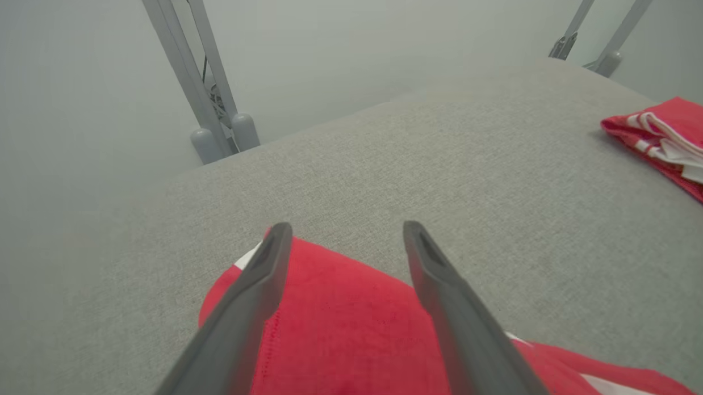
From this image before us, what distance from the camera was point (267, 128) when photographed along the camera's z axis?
0.578 meters

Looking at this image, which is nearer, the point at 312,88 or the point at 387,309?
the point at 387,309

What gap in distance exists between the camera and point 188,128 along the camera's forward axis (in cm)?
48.6

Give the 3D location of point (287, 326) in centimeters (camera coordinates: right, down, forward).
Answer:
(-3.3, 6.6, 14.4)

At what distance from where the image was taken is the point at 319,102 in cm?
59.4

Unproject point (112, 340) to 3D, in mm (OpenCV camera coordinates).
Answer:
(-142, 85, 163)

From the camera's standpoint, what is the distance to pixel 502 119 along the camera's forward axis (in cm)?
31.3

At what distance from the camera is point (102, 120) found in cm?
40.4

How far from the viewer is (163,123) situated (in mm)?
456

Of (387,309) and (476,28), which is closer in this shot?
(387,309)

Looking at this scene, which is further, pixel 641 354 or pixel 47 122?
pixel 47 122

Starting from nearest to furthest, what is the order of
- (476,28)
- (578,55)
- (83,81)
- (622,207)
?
(622,207) → (83,81) → (476,28) → (578,55)

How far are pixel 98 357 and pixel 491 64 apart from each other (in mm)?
950

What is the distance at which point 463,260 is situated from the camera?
7.56 inches

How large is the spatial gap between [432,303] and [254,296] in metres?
0.048

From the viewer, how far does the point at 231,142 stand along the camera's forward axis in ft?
1.810

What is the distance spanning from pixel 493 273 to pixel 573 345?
5.7 centimetres

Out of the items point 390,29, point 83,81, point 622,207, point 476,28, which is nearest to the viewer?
point 622,207

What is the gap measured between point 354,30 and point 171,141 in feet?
1.265

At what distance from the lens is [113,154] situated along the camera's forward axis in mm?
447

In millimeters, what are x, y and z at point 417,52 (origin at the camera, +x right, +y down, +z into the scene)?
(149, -327, 621)

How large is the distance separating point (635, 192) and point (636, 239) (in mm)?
60

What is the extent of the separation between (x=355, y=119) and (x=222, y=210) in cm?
18.1
